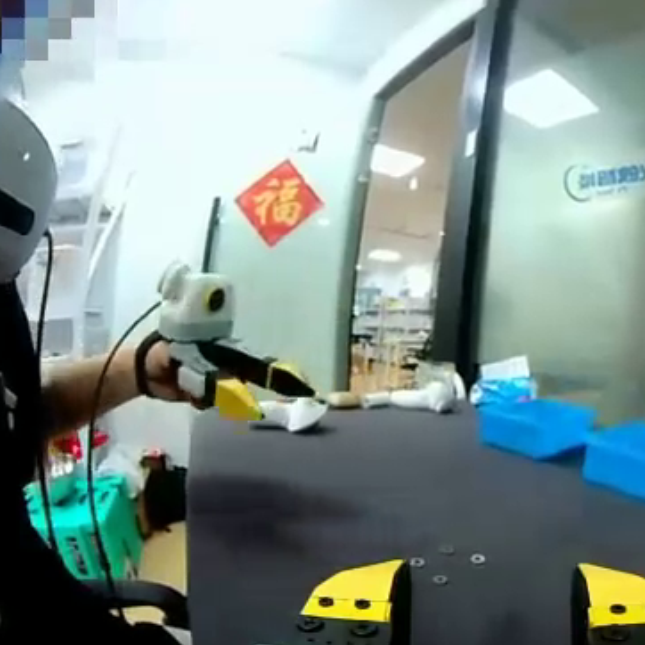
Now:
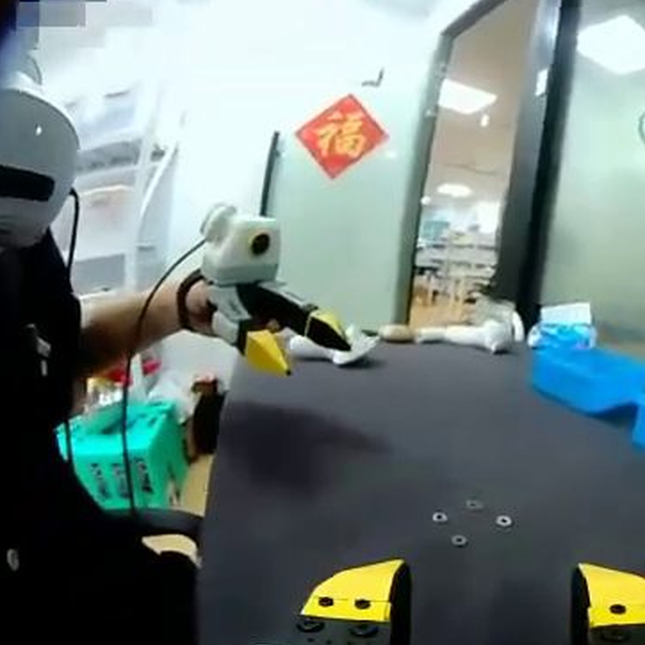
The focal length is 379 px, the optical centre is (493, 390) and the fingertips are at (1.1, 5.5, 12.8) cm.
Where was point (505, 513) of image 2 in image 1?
[478, 552]
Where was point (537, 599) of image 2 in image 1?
[519, 624]
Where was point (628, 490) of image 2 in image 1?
[587, 521]
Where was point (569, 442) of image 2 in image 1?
[525, 487]
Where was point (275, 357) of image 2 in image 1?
[247, 402]
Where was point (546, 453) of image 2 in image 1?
[505, 498]
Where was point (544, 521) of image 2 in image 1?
[515, 555]
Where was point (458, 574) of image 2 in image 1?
[443, 610]
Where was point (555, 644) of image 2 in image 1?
out of view
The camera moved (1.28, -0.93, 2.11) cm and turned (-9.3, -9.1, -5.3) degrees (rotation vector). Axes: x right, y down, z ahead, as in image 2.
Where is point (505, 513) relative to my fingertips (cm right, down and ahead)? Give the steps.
Match in image 1: (478, 552)
Lens distortion: too large to triangulate
Estimated depth ≈ 26.1 cm
Right of the camera ≈ 0.9 cm
Down from the camera ≈ 8.9 cm
Offset = (right, down, depth) - fingertips = (0.9, 8.9, 26.1) - (1.1, 5.5, 12.8) = (-0.2, 3.4, 13.3) cm
Between the fingers? no
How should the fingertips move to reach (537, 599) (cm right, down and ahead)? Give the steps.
Match in image 1: (519, 624)
Lens distortion: too large to triangulate
Estimated depth ≈ 18.7 cm
Right of the camera ≈ 2.4 cm
Down from the camera ≈ 11.7 cm
Offset = (right, down, depth) - fingertips = (2.4, 11.7, 18.7) - (1.1, 5.5, 12.8) = (1.3, 6.2, 5.9) cm
Between the fingers? no
